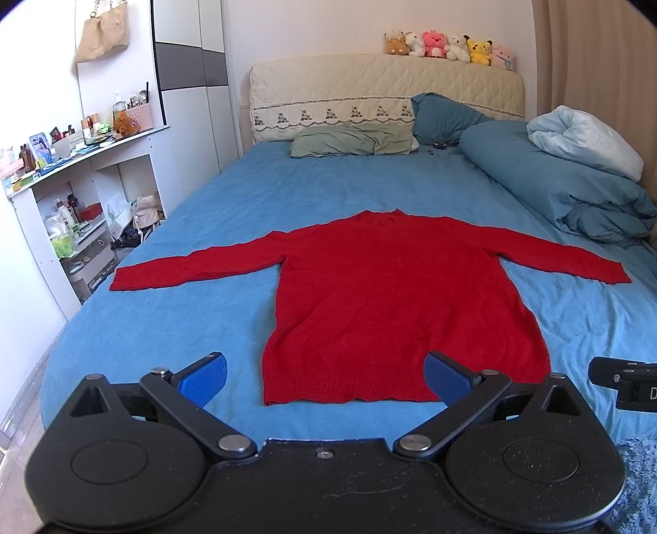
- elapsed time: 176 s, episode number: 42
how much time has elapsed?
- 176 seconds have elapsed.
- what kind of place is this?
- a bedroom
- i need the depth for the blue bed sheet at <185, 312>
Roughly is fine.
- about 50 cm
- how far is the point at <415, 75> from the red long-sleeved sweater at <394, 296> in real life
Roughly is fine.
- about 163 cm
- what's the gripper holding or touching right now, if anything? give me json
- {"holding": null, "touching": null}
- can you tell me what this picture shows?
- a red sweater is spread out flat on a blue-sheeted bed, with an open black gripper in front of it and pillows, bedding and a row of plush toys toward the back.
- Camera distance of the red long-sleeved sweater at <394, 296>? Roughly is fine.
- about 50 cm
